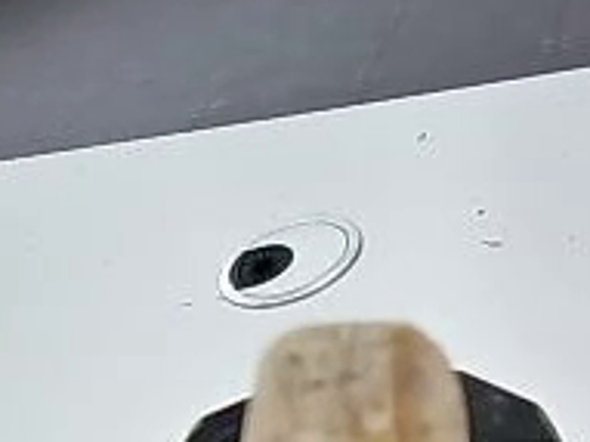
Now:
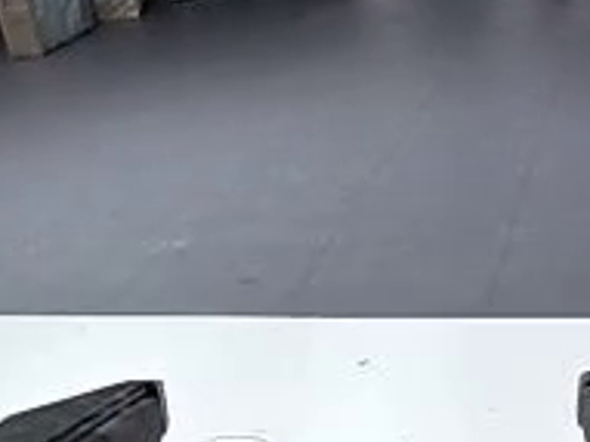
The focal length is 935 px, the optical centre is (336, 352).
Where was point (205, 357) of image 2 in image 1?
[258, 158]
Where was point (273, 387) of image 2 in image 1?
[331, 175]
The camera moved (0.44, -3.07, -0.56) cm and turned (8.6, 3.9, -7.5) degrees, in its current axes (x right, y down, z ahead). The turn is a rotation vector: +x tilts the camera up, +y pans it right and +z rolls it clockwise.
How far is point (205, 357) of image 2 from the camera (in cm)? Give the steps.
Same point in image 1: (258, 158)
Lens distortion: small
Without the rotation = (258, 158) rotated by (-8.6, -3.9, 7.5) degrees = (212, 287)
Parallax in y = 287 - 357 = -70 px
Pixels from centre = 287 - 352 = -65 px
Depth = (focal length * move down - pixels from centre * move ahead) / parallax = (935 * (-3.07) - (-65) * (-0.56)) / (-70) = (-2870.45 - 36.4) / (-70) = -2906.85 / (-70) = 41.5 cm
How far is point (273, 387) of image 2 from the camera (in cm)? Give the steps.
Same point in image 1: (331, 175)
Lens distortion: small
Without the rotation = (331, 175) rotated by (-8.6, -3.9, 7.5) degrees = (282, 314)
Parallax in y = 314 - 387 = -73 px
Pixels from centre = 314 - 352 = -38 px
Depth = (focal length * move down - pixels from centre * move ahead) / parallax = (935 * (-3.07) - (-38) * (-0.56)) / (-73) = (-2870.45 - 21.28) / (-73) = -2891.73 / (-73) = 39.6 cm
